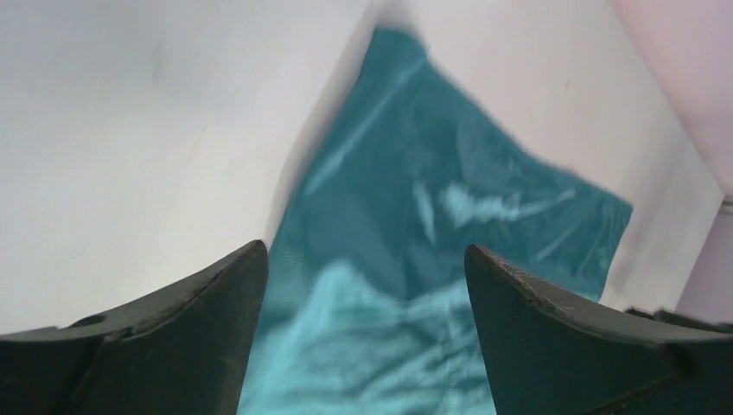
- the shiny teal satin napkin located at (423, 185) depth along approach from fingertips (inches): 4.0
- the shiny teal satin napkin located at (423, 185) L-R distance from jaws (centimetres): right by 4.2
